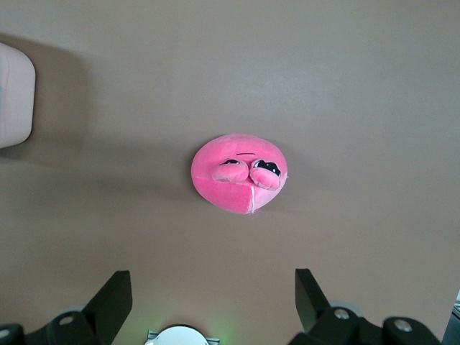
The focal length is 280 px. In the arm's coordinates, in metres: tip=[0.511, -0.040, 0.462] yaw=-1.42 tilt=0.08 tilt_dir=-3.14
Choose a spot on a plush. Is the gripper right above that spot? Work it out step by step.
Plush: at (238, 169)
Spot straight below the gripper: (225, 177)
Gap right in the image ≈ 0.022 m
Gap up in the image ≈ 0.012 m
Image right, in the arm's axes = (cos(yaw), sin(yaw)) = (cos(-1.42), sin(-1.42)) = (0.150, -0.989)
Image up, in the arm's axes = (-sin(yaw), cos(yaw)) = (0.989, 0.150)
Move = gap right · image right + gap up · image up = 0.022 · (0.150, -0.989) + 0.012 · (0.989, 0.150) = (0.015, -0.020) m
Target = tip + move = (0.511, -0.040) + (0.015, -0.020) = (0.526, -0.060) m
Length of the move = √(0.015² + (-0.020)²) = 0.025 m
Lined up (within 0.02 m)? 0.025 ≥ 0.02, so no
